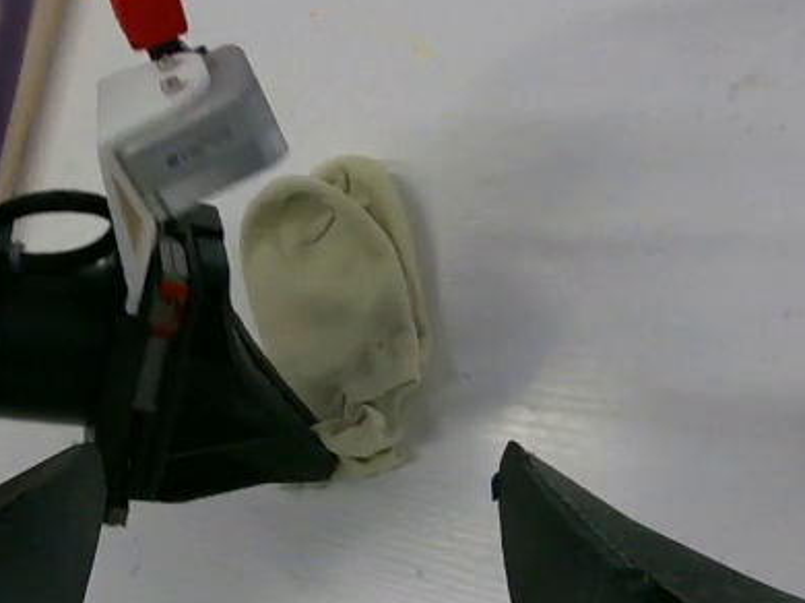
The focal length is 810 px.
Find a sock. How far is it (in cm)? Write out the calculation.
Position in the image: (325, 279)
Endpoints: (300, 179), (373, 471)
Size in the image = sqrt((373 - 300)^2 + (471 - 179)^2) = 301 px
Actual size: about 12.9 cm
Distance = focal length * actual size / size in the image = 810 * 12.9 / 301 = 34.7 cm
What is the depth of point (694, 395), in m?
0.28
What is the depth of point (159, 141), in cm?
20.6
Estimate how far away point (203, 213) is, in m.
0.28
